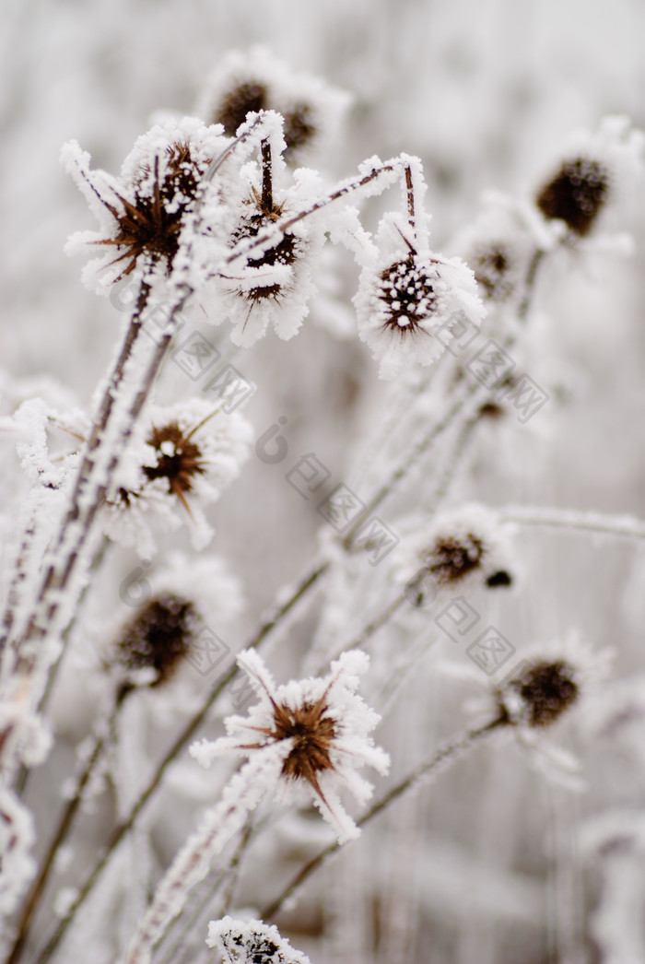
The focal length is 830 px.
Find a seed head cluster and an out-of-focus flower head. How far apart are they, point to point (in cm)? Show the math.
Seed head cluster: pixel (155, 209), depth ≈ 16.1 cm
Out-of-focus flower head: pixel (143, 198), depth ≈ 16.4 cm
Gap in the image plane ≈ 0.4 cm
Depth gap = 16.4 − 16.1 = 0.3 cm
Straight-line distance = √(gap in the image plane² + depth gap²) = √(0.4² + 0.3²) = 0.5 cm
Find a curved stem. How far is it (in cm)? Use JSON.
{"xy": [388, 800], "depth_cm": 21.2}
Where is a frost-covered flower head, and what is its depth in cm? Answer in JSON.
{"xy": [271, 257], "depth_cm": 16.9}
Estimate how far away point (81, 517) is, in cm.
13.6
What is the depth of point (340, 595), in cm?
24.8
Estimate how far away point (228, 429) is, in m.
0.192
